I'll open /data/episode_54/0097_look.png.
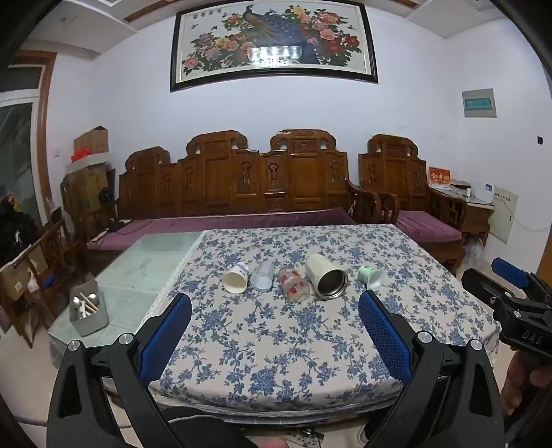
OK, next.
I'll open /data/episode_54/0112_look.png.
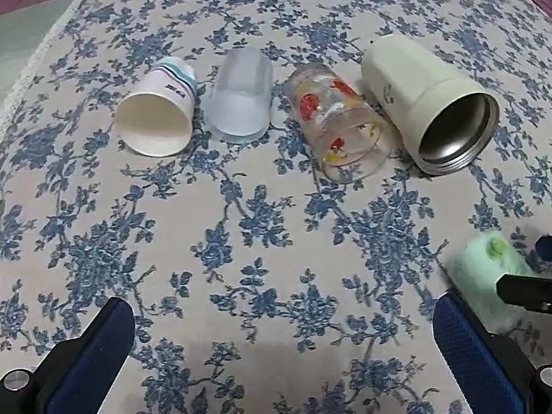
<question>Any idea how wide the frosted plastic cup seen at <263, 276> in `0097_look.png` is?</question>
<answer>About 0.059 m, judging by the image.</answer>
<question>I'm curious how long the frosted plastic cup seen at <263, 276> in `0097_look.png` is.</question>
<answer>About 0.087 m.</answer>
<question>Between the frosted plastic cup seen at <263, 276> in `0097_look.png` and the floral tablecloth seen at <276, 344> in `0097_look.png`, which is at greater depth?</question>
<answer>The frosted plastic cup lies farther out.</answer>
